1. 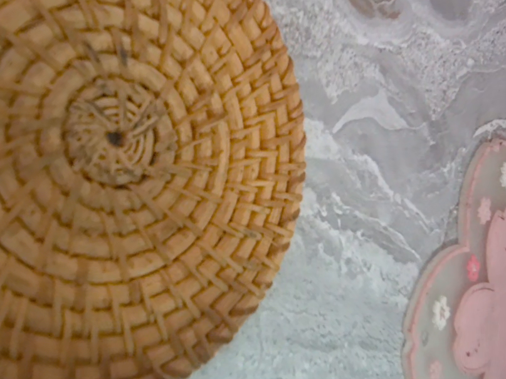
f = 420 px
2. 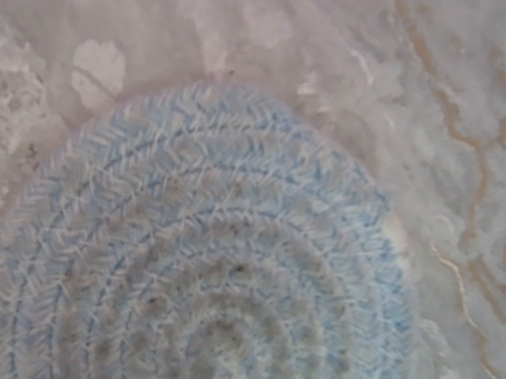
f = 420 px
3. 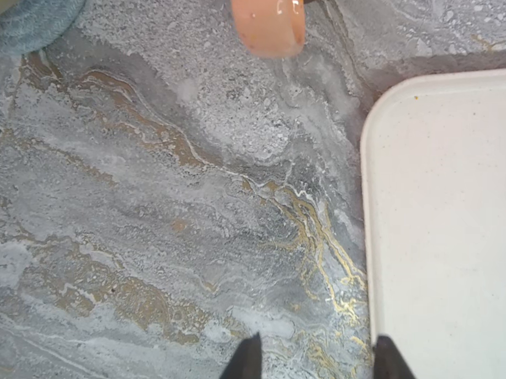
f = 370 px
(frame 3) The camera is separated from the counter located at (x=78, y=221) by 25.1 cm.
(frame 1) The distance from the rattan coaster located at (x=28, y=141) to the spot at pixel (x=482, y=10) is 19.3 cm.
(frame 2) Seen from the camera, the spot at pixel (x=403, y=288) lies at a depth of 11.8 cm.
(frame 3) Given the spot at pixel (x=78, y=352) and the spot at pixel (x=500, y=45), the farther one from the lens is the spot at pixel (x=78, y=352).
